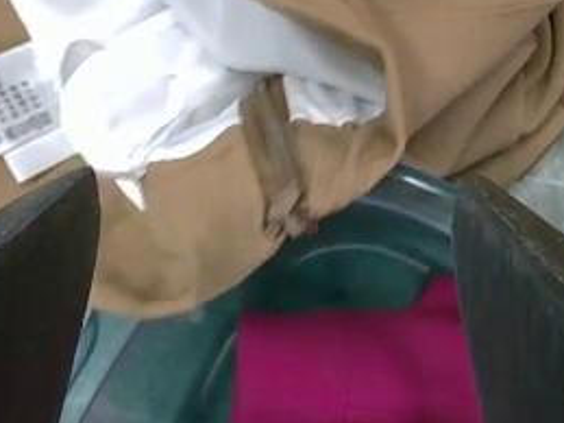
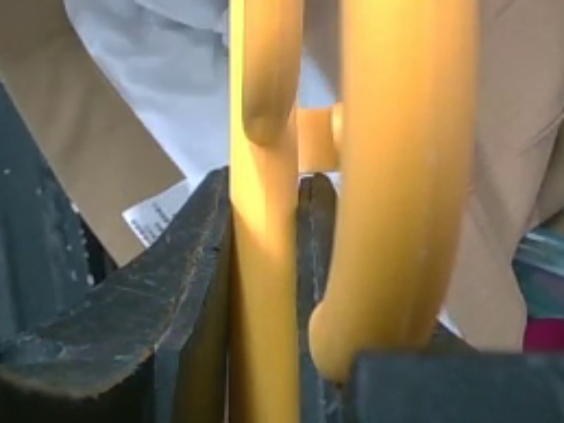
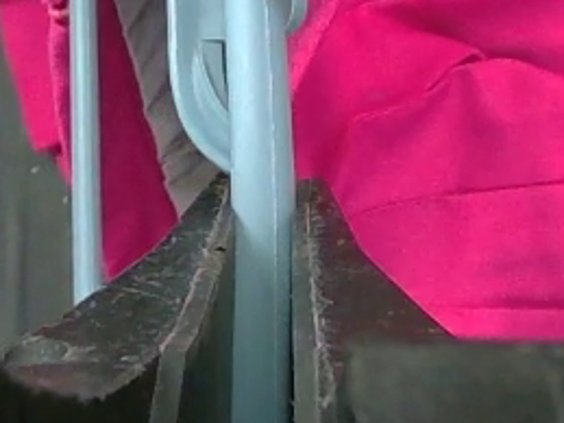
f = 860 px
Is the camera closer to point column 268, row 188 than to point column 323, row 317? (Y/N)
N
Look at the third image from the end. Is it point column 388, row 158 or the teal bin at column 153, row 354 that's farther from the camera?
the teal bin at column 153, row 354
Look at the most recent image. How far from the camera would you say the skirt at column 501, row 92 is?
34.2 centimeters
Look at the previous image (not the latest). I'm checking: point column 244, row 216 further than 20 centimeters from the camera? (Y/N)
N
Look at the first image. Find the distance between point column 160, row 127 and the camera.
25.2 centimeters
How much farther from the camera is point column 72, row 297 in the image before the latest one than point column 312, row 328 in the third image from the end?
11.9 centimeters
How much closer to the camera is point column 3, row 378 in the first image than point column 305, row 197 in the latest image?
2.1 centimeters
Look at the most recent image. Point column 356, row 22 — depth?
35.3 centimeters
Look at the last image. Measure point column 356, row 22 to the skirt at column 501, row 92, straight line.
6.7 centimeters
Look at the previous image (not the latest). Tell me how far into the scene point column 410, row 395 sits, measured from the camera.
3.4 centimeters
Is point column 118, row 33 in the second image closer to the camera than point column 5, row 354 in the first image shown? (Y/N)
N
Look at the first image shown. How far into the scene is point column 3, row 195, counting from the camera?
27.3 centimeters
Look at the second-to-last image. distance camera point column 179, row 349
7.8 centimeters
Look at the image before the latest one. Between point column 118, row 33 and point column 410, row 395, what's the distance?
33.9 centimeters
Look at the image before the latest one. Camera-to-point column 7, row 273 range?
44.2 centimeters
